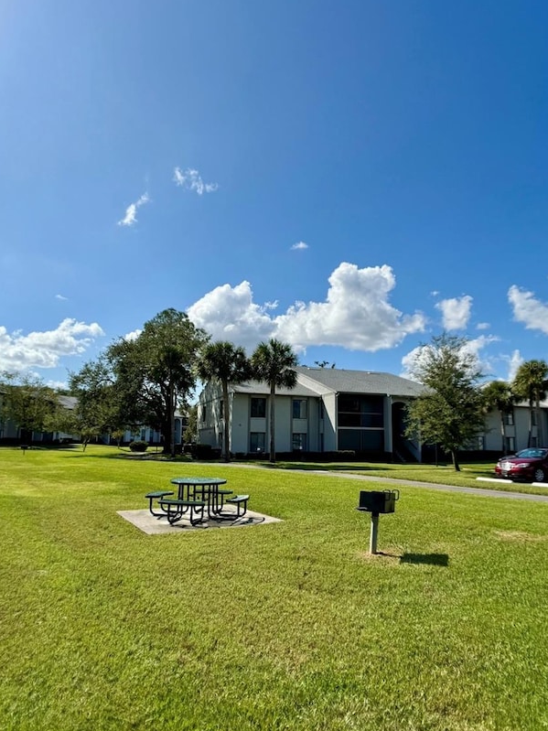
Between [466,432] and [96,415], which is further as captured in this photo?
[96,415]

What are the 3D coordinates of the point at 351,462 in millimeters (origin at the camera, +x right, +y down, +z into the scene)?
(6221, 7820, 35861)

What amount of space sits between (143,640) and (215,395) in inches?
1478

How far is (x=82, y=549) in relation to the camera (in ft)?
21.7

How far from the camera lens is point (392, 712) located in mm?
2942

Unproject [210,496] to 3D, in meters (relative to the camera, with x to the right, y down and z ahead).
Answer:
(-1.35, 2.83, 9.65)

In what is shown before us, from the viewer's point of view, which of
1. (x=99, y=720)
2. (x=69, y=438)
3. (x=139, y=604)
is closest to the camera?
(x=99, y=720)

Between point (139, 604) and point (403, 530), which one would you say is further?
point (403, 530)

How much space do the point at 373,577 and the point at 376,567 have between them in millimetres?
425

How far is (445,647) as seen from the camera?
3.76 m

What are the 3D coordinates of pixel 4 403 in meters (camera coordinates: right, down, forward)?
(-32.24, 4.59, 53.96)

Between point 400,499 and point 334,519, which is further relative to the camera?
point 400,499

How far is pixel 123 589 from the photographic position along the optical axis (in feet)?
16.4

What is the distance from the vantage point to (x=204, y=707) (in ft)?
9.79

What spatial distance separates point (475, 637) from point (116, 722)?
9.80ft

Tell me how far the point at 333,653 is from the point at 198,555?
3.15 m

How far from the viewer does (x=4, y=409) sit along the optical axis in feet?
175

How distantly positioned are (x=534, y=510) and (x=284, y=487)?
273 inches

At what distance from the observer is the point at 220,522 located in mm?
8727

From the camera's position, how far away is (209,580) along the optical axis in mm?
5326

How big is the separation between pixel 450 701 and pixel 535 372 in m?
43.2

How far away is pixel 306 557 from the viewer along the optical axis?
6.25 meters

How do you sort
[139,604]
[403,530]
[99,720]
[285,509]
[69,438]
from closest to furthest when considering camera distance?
[99,720], [139,604], [403,530], [285,509], [69,438]
